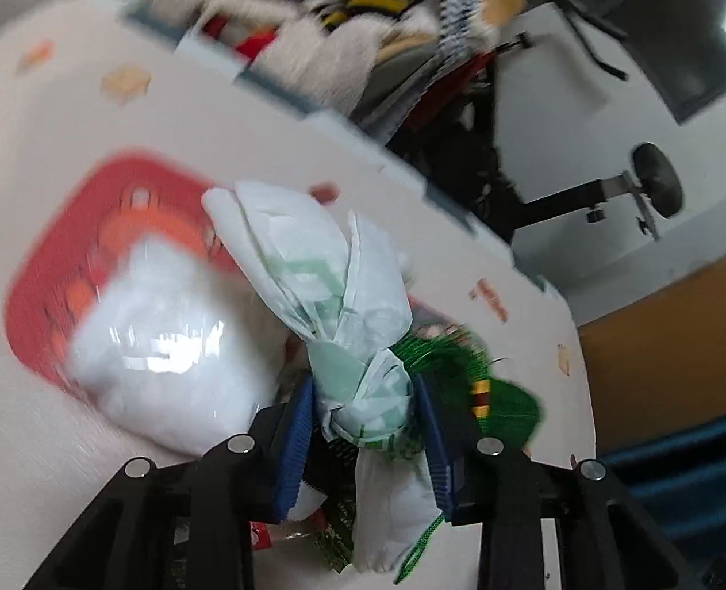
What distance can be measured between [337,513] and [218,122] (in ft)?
1.053

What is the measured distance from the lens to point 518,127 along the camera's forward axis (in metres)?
1.040

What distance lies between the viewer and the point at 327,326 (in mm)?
122

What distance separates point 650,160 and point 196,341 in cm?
97.6

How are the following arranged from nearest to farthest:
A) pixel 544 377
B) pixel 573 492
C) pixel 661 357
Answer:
pixel 573 492
pixel 544 377
pixel 661 357

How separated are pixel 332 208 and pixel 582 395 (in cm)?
49.0

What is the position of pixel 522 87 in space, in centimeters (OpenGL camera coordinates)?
(55.3, 71.5, -98.3)

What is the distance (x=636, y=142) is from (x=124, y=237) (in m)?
1.262

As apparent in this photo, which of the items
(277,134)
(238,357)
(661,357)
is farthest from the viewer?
(661,357)

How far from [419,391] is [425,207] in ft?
1.086

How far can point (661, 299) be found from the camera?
0.473 m

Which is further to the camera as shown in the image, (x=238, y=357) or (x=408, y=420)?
(x=238, y=357)

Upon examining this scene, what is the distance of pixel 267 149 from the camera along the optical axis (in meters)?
0.297

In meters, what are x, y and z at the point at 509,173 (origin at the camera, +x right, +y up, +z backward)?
(0.513, 0.423, -1.117)

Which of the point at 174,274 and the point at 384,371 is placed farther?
the point at 174,274

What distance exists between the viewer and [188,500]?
64 millimetres

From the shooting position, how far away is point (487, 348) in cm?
36.9

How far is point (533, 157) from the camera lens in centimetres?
104.1

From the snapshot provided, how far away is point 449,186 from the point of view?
2.960 ft

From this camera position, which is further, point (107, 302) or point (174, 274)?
point (174, 274)

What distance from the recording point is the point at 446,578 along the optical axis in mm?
221

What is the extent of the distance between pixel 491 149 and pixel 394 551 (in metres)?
0.886

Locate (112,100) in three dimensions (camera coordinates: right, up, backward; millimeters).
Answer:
(-214, 164, -211)
